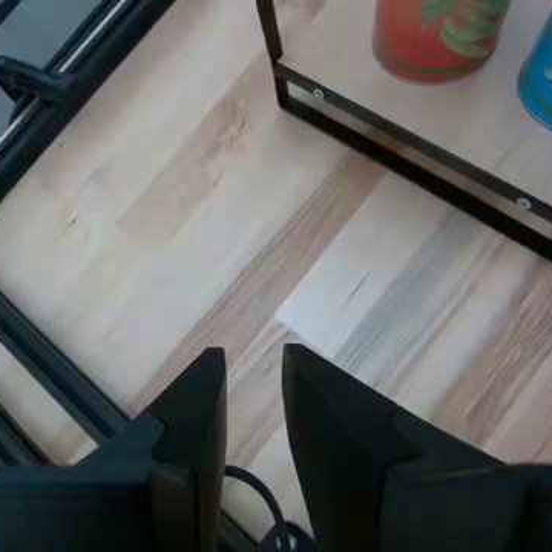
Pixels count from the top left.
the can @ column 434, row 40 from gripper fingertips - 0.220 m
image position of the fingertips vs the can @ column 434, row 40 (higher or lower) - lower
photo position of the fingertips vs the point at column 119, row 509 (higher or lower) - higher
